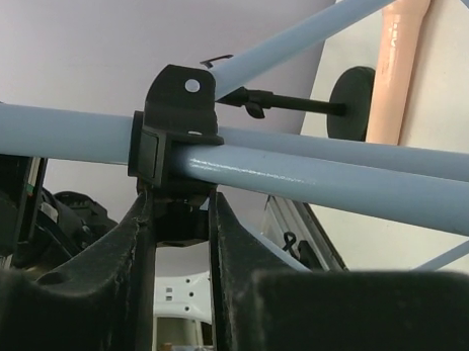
Vertical direction of the beige-pink toy microphone seen at (x=400, y=53) from the black hub seen at (x=177, y=118) in the frame: up
Left/right direction to push the beige-pink toy microphone seen at (x=400, y=53) to the black hub seen at (x=177, y=118): left.
To reach the black hub seen at (x=177, y=118), the short black mic stand seen at (x=353, y=103) would have to move horizontally in the image, toward the left.
